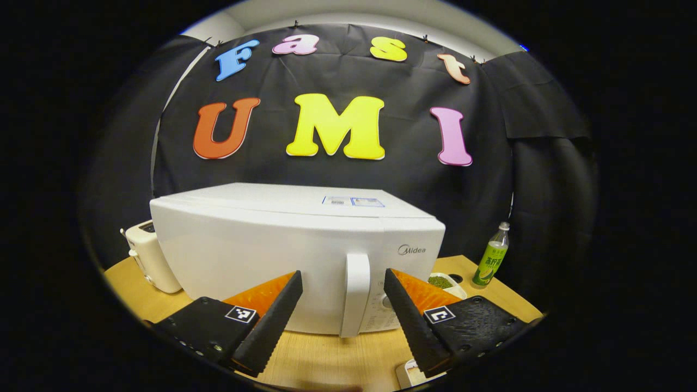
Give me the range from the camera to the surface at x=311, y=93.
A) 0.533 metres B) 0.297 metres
A
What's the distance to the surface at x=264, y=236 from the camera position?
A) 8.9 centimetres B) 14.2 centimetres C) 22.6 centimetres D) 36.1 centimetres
B
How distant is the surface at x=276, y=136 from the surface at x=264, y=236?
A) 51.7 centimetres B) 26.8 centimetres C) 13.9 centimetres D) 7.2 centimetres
A
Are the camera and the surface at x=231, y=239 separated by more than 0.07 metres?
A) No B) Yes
B
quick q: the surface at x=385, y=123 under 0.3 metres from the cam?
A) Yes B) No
B
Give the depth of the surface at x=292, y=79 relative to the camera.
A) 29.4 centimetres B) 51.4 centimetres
B
